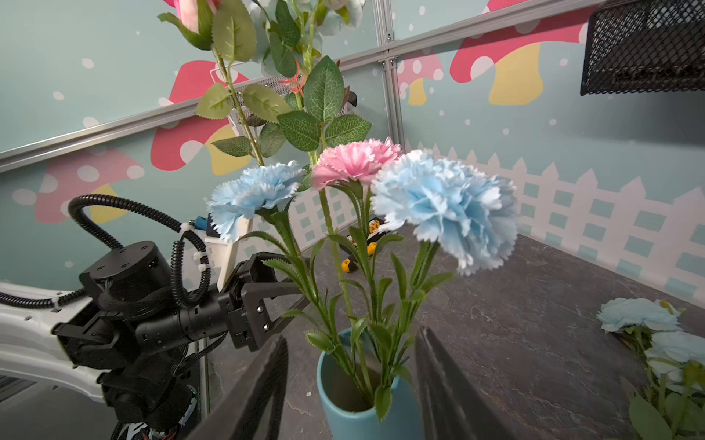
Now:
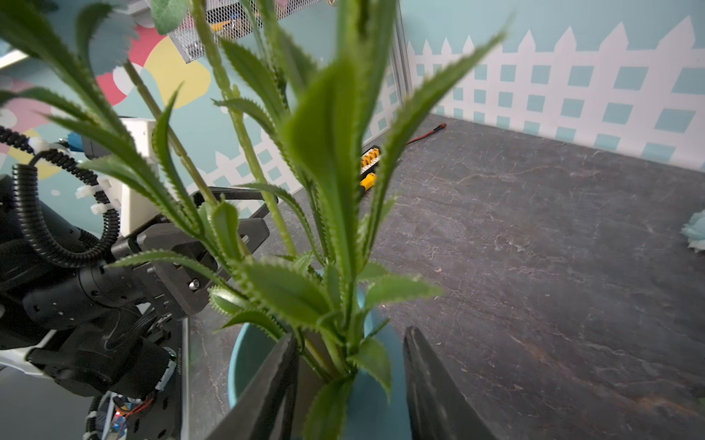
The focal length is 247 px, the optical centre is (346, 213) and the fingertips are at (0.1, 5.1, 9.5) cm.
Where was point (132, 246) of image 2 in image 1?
[233, 300]
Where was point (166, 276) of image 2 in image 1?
[252, 319]
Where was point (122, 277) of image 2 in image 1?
[210, 317]
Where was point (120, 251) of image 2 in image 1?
[223, 300]
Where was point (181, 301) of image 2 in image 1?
[257, 338]
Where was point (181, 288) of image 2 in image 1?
[259, 328]
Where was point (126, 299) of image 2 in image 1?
[205, 334]
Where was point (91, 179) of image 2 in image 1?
[202, 248]
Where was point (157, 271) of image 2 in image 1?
[247, 315]
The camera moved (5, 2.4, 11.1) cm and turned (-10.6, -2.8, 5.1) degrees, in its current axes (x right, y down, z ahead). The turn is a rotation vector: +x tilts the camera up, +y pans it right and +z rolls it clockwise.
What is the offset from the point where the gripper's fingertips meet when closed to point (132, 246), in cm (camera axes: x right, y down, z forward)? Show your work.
Same point in image 1: (233, 300)
Lens distortion: small
With the camera's turn undone = (233, 300) rotated by (10.6, 2.8, -5.1) degrees = (258, 258)
Shift in x = 258 − 132 = 126 px
Pixels from centre = 258 − 346 = -88 px
Depth = (focal length × move right − pixels from centre × move ahead) ÷ shift = (247 × 5 − (-88) × 11.1) ÷ 126 = (1235 − (-976.8)) ÷ 126 = 2211.8 ÷ 126 = 17.6 cm
Right of the camera ≈ -15.4 cm
Down from the camera ≈ 2.2 cm
Offset = (right, down, depth) − fingertips = (-15.4, 2.2, 17.6) − (0.1, 5.1, 9.5) = (-15.5, -2.9, 8.1) cm
Between the fingers? no
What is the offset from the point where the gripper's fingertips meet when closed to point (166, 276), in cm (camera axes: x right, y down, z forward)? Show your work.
Same point in image 1: (252, 319)
Lens distortion: small
With the camera's turn undone = (252, 319) rotated by (10.6, 2.8, -5.1) degrees = (278, 274)
Shift in x = 278 − 166 = 112 px
Pixels from centre = 278 − 346 = -68 px
Depth = (focal length × move right − pixels from centre × move ahead) ÷ shift = (247 × 5 − (-68) × 11.1) ÷ 112 = (1235 − (-754.8)) ÷ 112 = 1989.8 ÷ 112 = 17.8 cm
Right of the camera ≈ -13.0 cm
Down from the camera ≈ 4.3 cm
Offset = (right, down, depth) − fingertips = (-13.0, 4.3, 17.8) − (0.1, 5.1, 9.5) = (-13.1, -0.8, 8.3) cm
Between the fingers? no
